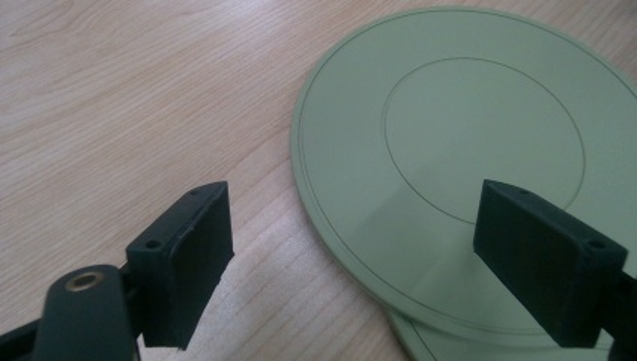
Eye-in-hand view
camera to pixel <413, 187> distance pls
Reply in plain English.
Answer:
The distance between the lens and pixel <413, 187> is 12.8 centimetres.
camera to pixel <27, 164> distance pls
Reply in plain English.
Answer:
The distance between the lens and pixel <27, 164> is 14.5 centimetres.
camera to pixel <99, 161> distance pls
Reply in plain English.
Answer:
The distance between the lens and pixel <99, 161> is 14.6 centimetres.
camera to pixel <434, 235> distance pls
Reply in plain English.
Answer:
The distance between the lens and pixel <434, 235> is 12.1 centimetres.
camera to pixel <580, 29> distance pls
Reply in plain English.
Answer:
The distance between the lens and pixel <580, 29> is 18.5 centimetres.
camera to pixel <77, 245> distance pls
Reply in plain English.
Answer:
The distance between the lens and pixel <77, 245> is 13.0 centimetres.
